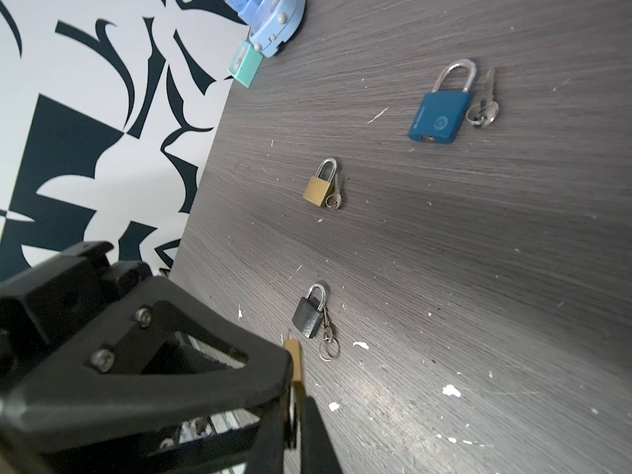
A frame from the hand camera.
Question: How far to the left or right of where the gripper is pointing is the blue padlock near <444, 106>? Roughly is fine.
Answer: right by 12 centimeters

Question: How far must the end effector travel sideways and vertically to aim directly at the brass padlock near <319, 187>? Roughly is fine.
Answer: right by 3 centimeters, then up by 1 centimeter

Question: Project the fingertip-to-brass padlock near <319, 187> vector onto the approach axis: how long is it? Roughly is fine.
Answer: 25 centimeters

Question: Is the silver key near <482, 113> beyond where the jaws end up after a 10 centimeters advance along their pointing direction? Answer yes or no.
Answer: yes

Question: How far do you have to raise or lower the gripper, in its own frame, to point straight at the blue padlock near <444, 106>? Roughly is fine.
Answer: up by 8 centimeters

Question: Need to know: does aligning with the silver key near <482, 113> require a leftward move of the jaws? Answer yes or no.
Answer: no

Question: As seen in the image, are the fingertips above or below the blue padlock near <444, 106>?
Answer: below

